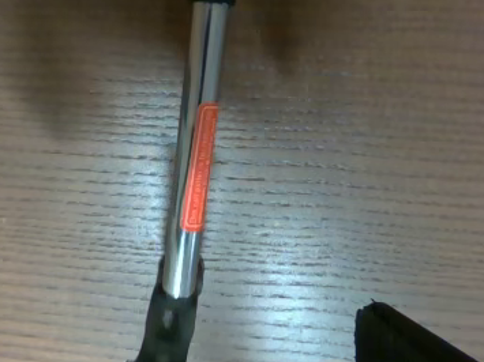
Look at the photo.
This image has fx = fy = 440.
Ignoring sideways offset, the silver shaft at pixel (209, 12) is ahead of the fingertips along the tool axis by 1.8 inches.
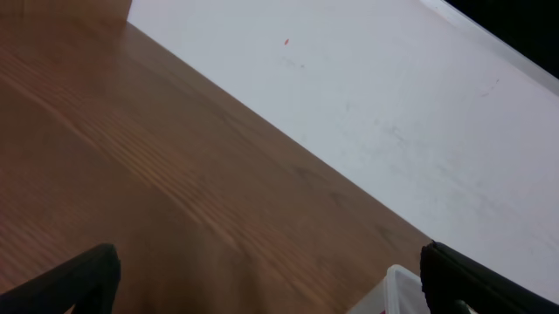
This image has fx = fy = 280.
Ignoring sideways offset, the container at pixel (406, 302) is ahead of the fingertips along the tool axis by 5.8 inches.
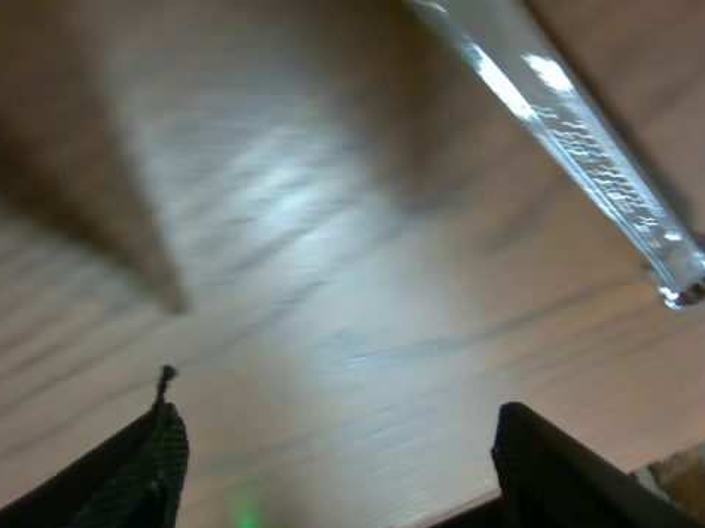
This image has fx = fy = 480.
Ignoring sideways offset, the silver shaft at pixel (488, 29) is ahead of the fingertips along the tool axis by 0.6 inches.
